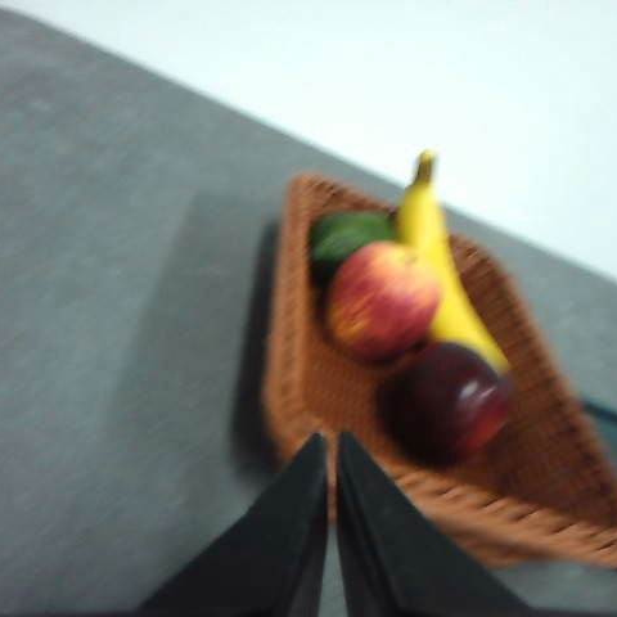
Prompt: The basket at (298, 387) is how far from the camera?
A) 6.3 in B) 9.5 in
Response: B

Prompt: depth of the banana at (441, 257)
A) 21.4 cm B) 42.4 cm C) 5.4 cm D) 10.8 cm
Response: B

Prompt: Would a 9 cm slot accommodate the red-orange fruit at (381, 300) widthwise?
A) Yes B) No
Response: A

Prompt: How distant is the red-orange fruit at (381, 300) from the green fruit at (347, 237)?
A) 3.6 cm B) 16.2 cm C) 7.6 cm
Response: C

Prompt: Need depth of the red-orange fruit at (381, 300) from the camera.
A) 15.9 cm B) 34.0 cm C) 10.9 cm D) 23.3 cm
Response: B

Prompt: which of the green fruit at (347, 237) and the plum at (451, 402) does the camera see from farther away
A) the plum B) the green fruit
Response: B

